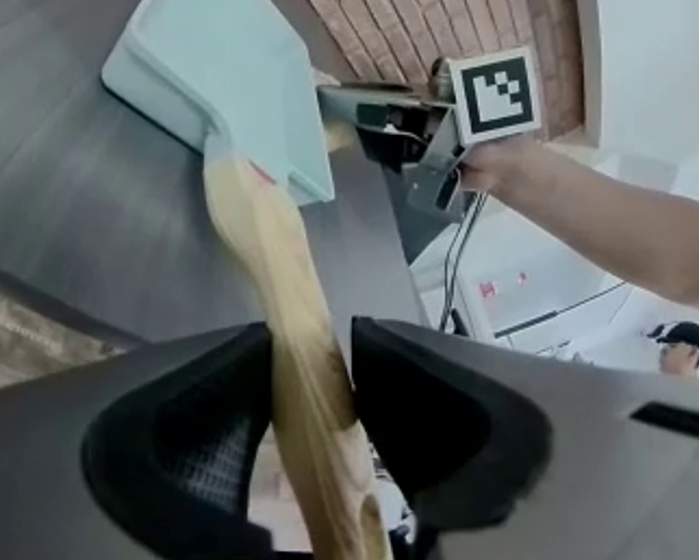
<question>Which sits further from the lens, point (96, 276) or point (576, 226)?</question>
<answer>Point (576, 226)</answer>
<question>Let me check the distance from point (96, 276) to point (276, 3).</question>
<answer>~48.0cm</answer>
<question>Which of point (98, 324) and point (391, 94) is at the greater distance from the camera?</question>
<answer>Point (391, 94)</answer>
<question>Point (276, 3) is how far from the camera?</question>
<answer>~35.5cm</answer>
